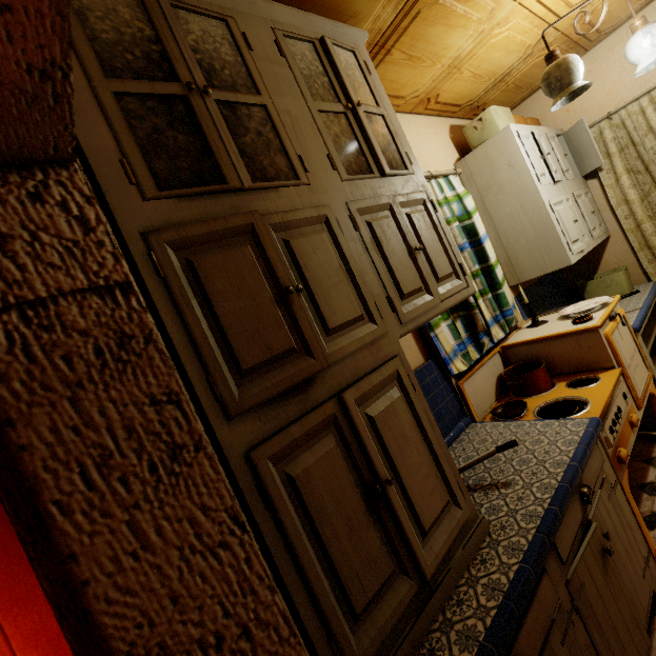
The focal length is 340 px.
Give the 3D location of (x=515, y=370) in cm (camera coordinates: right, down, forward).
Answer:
(128, 29, 231)

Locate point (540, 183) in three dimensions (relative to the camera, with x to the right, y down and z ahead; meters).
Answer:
(1.56, -1.06, 2.49)

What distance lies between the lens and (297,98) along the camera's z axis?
1196 mm

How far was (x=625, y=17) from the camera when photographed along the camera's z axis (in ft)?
8.87

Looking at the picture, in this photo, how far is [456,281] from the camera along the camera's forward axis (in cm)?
149

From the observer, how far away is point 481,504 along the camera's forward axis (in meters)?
1.30

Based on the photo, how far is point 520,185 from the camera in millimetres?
2535

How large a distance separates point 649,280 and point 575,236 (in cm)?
134

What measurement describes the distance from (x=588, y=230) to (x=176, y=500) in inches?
141

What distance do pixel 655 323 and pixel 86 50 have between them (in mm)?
4087

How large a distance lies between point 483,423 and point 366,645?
1.38 metres

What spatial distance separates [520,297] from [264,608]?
9.87 ft

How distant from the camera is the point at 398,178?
143 centimetres

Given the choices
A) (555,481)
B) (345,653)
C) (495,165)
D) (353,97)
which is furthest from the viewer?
(495,165)

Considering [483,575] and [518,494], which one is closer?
[483,575]

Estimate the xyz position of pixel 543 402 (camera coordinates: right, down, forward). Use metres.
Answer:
(1.23, 0.43, 1.93)

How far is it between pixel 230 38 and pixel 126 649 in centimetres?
152

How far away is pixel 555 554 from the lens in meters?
1.11

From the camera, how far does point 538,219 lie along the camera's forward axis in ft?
8.28

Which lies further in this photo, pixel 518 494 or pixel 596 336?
pixel 596 336

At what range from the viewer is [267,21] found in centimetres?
121

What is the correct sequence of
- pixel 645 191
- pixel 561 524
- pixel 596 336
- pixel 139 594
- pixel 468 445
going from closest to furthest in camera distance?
1. pixel 139 594
2. pixel 561 524
3. pixel 468 445
4. pixel 596 336
5. pixel 645 191

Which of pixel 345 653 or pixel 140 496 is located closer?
pixel 140 496
